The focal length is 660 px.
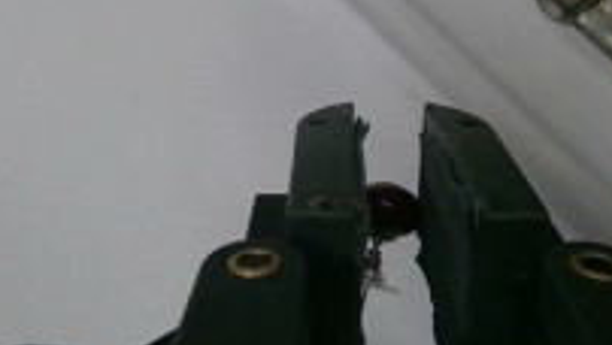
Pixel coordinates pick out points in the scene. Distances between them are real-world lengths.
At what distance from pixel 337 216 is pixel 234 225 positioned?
0.304ft

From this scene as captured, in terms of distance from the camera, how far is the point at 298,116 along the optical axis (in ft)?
0.547

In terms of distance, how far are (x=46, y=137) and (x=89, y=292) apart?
0.044 meters

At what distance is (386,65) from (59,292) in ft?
0.326

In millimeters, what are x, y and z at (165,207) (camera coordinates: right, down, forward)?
(-35, 8, 168)

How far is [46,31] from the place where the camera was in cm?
18.6

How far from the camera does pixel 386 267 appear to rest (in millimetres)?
155

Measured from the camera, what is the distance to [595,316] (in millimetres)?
61

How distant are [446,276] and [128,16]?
0.437 feet

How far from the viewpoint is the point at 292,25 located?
0.568 feet

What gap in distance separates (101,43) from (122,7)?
1.2 cm

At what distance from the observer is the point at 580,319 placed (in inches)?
2.42

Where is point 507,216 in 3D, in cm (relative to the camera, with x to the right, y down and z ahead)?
(2.2, 0.5, 7.2)

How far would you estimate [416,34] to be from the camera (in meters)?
0.166

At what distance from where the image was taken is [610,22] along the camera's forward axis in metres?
0.111

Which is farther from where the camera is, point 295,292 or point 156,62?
point 156,62

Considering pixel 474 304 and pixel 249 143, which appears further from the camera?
pixel 249 143

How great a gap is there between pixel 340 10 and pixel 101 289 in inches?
3.66

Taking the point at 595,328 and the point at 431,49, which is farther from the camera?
the point at 431,49

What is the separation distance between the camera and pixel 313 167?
0.084 metres

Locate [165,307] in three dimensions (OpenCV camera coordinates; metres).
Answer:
(-0.033, 0.032, 0.162)
